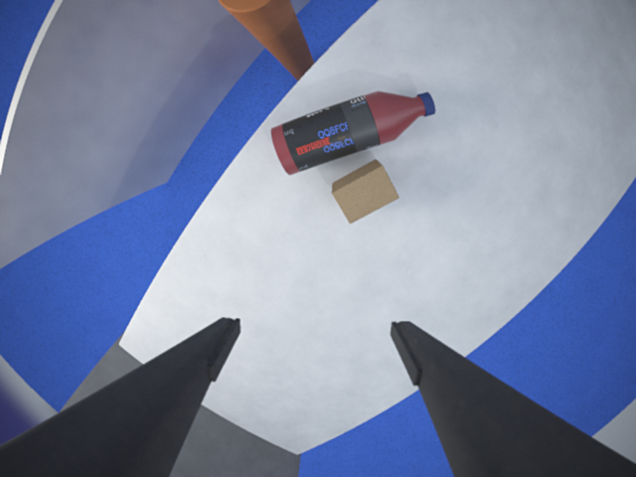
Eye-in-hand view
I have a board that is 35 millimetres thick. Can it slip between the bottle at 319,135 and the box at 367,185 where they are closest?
No
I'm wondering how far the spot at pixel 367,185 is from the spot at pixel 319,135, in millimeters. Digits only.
79
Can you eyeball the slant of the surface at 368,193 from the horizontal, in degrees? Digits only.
0
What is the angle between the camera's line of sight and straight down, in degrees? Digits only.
22
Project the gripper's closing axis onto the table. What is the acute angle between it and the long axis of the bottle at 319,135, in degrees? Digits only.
21
